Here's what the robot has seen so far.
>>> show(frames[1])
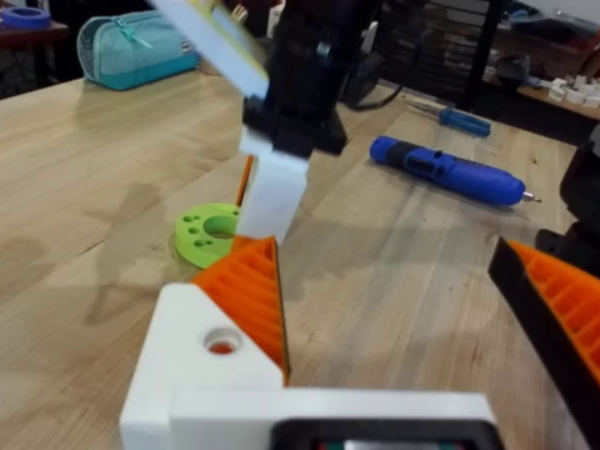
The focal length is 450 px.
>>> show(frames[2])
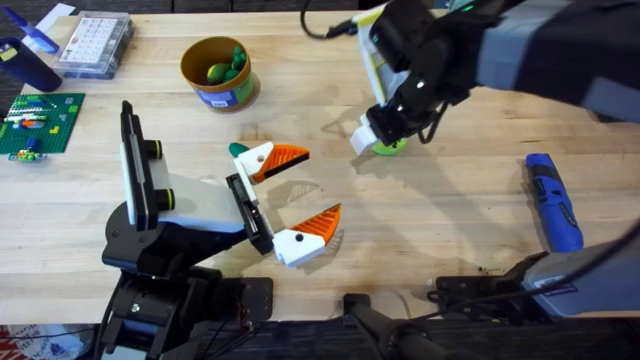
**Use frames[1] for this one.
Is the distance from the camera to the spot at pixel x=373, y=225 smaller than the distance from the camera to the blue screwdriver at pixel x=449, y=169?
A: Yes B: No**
A

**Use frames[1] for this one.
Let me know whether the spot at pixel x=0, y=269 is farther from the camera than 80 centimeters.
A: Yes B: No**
B

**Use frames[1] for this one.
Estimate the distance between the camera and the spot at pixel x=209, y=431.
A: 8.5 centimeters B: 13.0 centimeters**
A

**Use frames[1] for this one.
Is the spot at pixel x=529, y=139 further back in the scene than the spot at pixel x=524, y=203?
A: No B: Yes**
B

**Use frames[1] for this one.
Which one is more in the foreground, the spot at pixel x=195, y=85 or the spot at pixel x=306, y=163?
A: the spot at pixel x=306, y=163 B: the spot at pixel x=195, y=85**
A

